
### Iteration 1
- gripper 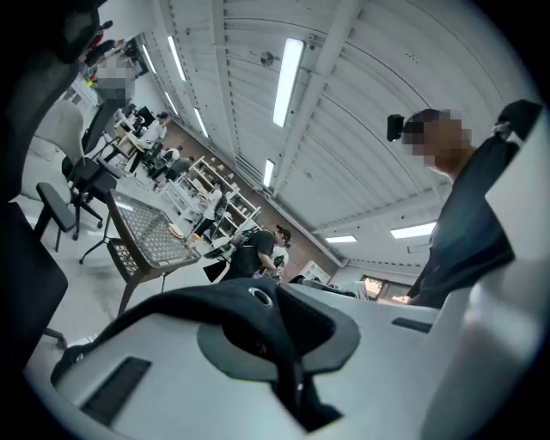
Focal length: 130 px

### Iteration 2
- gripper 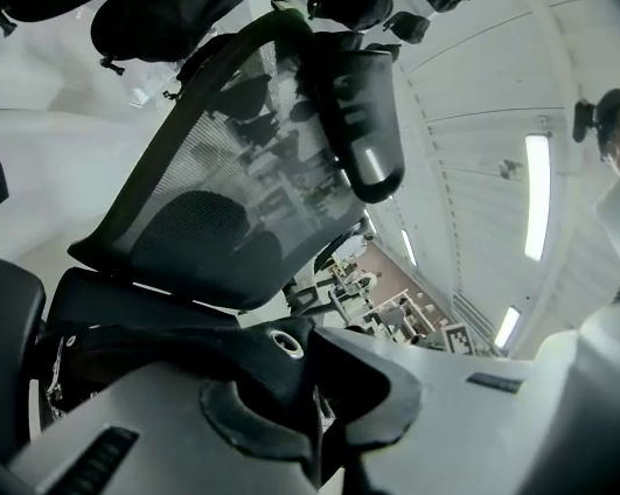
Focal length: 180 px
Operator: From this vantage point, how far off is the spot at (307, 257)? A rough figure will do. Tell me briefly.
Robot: It's about 0.5 metres away.
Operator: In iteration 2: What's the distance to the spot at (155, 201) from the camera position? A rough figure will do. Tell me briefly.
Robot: The spot at (155, 201) sits about 0.2 metres away.
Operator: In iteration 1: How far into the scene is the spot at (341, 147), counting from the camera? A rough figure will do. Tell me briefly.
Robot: 1.7 metres.
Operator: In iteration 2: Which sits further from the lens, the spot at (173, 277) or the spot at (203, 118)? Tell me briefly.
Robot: Looks like the spot at (173, 277).
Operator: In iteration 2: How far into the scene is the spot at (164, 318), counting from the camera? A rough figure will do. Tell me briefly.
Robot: It's about 0.3 metres away.
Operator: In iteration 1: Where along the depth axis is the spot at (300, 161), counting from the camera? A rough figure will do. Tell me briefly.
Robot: Approximately 2.7 metres.
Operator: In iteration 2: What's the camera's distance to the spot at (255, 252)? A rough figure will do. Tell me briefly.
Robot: 0.4 metres, roughly.
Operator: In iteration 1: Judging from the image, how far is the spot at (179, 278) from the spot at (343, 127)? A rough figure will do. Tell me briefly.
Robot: It's about 3.1 metres.
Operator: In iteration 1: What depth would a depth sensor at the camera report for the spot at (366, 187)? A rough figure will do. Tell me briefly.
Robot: Roughly 2.0 metres from the viewpoint.
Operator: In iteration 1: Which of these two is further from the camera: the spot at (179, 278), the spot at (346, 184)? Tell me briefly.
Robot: My answer is the spot at (346, 184).
